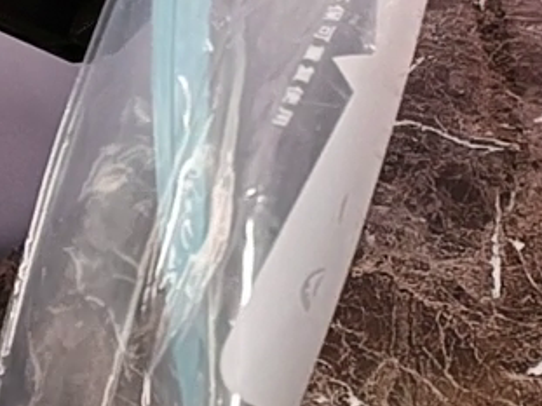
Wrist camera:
**Question:** distance between the spot at 304,241 and the spot at 431,6? Report lengths in inches. Tell me briefly.
**Answer:** ~23.0 inches

**Question:** Can you tell me whether the spot at 481,335 or the spot at 13,110 is closer to the camera? Answer in a sentence.
**Answer:** The spot at 481,335 is nearer the lens.

**Question:** From the camera, how far is the spot at 379,312? Report lengths in inches. Tell me briefly.
**Answer:** Somewhere near 13.8 inches.

